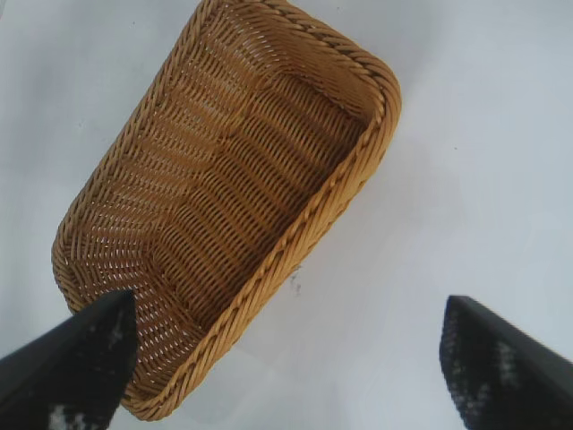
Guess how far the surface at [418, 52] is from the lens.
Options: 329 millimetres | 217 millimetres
329 millimetres
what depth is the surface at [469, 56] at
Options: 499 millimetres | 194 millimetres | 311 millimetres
311 millimetres
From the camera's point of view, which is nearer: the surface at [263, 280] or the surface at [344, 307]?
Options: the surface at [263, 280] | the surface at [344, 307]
the surface at [263, 280]
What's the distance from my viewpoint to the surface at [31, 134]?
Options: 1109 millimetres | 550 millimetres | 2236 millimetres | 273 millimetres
550 millimetres
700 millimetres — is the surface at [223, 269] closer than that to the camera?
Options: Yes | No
Yes
